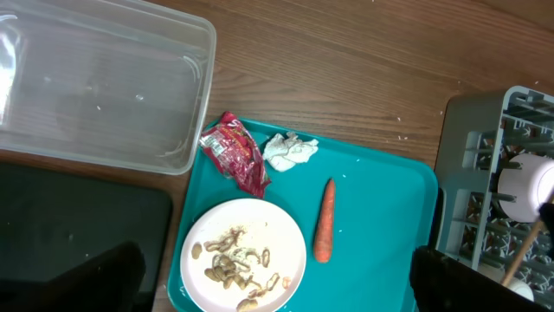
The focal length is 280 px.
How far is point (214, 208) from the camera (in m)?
0.410
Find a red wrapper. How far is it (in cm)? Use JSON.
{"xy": [228, 143], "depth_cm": 40.6}
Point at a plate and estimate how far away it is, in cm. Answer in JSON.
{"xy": [248, 215], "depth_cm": 42.7}
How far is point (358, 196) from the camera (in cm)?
47.4
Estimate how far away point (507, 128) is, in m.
0.507
